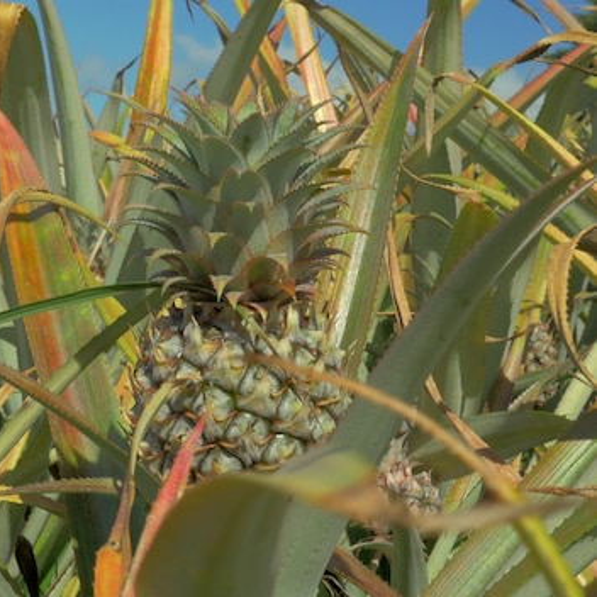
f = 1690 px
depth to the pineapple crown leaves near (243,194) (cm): 106.5
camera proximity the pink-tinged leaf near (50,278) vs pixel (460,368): pink-tinged leaf near (50,278)
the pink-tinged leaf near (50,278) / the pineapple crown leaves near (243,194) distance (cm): 16.3
